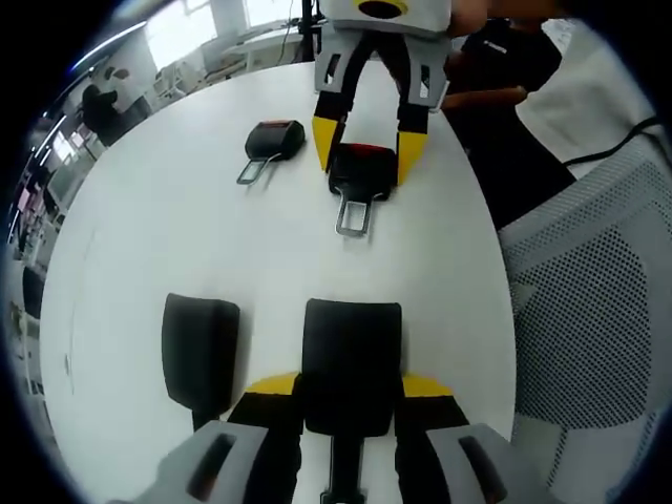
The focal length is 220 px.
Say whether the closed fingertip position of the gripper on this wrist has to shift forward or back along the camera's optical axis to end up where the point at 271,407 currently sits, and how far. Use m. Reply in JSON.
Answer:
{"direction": "back", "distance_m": 0.045}

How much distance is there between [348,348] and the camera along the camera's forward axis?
0.315ft

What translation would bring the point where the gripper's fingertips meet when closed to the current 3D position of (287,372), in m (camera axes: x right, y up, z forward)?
(-0.038, -0.005, 0.006)

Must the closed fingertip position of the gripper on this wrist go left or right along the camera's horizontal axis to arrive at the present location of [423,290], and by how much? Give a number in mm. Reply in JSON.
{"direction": "right", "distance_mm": 49}

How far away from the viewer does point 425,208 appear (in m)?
0.164

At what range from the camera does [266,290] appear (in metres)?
0.140

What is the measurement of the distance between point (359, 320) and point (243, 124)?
0.889 feet

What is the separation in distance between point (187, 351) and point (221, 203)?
12.6 centimetres

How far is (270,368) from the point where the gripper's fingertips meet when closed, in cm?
4.9

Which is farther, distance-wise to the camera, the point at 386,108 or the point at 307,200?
the point at 386,108

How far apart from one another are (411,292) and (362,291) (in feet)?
0.104

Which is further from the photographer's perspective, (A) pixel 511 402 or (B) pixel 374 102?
(B) pixel 374 102

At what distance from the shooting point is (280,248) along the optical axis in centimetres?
15.1

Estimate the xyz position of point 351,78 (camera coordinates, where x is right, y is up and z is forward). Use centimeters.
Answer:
(0.5, 14.4, 12.5)

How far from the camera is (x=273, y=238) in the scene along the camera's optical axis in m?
0.154

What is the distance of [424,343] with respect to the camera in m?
0.127

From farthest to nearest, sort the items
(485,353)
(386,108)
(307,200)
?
(386,108), (307,200), (485,353)

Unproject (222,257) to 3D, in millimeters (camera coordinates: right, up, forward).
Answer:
(-91, 7, 149)

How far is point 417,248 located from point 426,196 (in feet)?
0.168

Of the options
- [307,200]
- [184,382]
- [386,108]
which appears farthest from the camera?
[386,108]

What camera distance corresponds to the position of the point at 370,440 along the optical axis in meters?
0.104

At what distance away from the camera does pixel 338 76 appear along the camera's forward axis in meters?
0.121

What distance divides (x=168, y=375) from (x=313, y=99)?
0.334m

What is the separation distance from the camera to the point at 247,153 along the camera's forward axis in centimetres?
18.1

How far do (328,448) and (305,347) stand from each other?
7.4 cm

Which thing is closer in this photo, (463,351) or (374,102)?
(463,351)

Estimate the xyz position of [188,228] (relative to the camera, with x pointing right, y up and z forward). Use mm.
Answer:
(-137, 34, 160)
